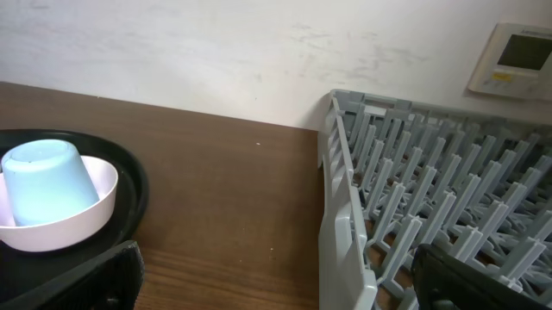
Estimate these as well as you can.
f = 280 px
Give the distance from the end effector fingertips to the cup at column 47, row 186. Answer: about 10.4 inches
